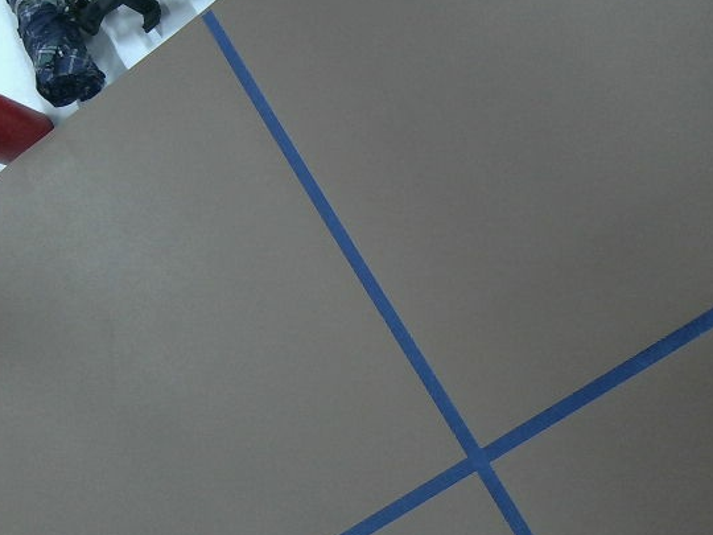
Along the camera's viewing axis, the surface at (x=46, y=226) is 0.519 m out.
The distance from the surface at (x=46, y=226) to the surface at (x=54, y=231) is 0.009 m.
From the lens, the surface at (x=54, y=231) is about 0.517 m away.
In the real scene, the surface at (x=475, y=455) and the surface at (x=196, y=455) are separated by 0.205 m, point to point.
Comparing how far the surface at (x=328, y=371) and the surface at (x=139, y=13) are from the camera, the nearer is the surface at (x=328, y=371).
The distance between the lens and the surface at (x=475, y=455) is 0.401 m.
